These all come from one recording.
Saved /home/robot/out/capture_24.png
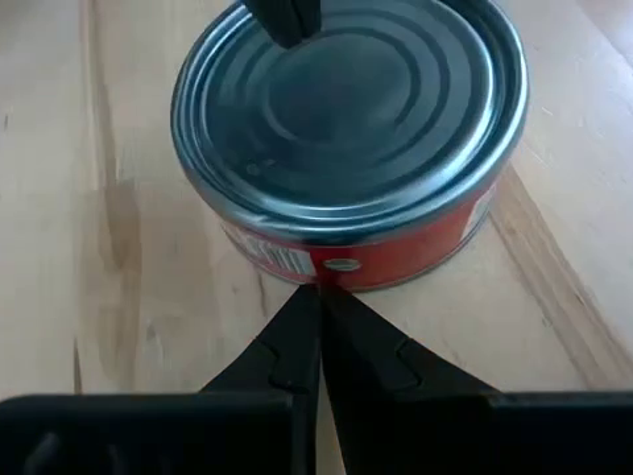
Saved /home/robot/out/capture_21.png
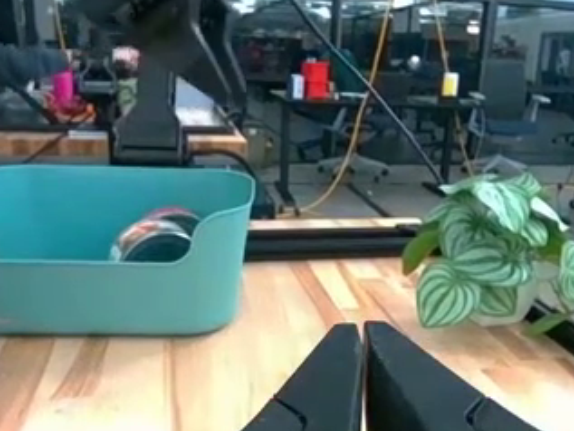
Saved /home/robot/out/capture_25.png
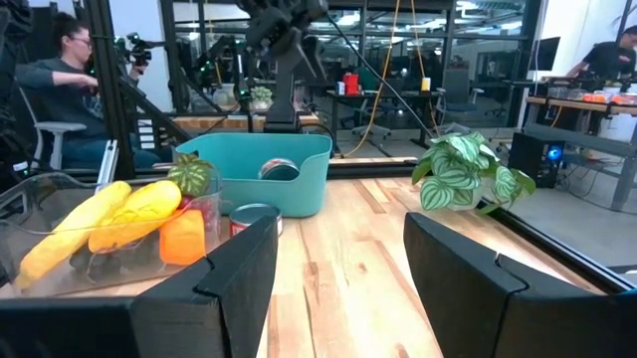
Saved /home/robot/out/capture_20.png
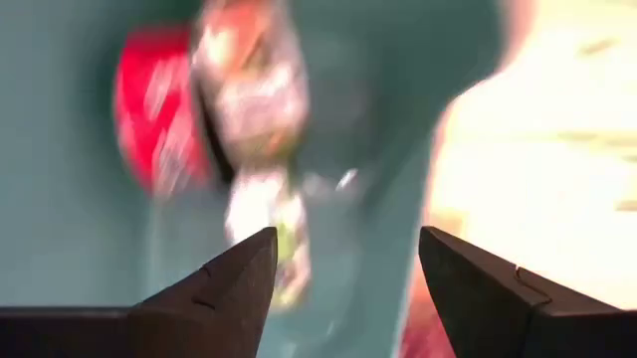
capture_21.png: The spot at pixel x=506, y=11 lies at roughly 4.821 metres from the camera.
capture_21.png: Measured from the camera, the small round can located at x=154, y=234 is 0.534 metres away.
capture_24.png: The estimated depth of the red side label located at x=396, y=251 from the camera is 0.088 metres.
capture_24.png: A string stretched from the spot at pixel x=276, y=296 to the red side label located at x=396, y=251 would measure 0.035 metres.
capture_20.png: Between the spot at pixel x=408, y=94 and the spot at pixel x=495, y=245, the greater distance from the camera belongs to the spot at pixel x=495, y=245.
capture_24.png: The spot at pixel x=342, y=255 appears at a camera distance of 0.086 metres.
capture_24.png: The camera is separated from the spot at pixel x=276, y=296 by 0.107 metres.
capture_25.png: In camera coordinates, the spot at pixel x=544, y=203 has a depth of 2.889 metres.
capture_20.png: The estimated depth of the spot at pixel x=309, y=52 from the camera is 0.215 metres.
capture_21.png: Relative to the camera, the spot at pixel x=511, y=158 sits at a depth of 5.056 metres.
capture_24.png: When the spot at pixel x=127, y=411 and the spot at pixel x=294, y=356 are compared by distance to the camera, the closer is the spot at pixel x=127, y=411.
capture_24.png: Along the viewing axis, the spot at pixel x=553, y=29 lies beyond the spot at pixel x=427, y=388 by 0.068 metres.
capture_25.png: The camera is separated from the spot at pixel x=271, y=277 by 0.097 metres.
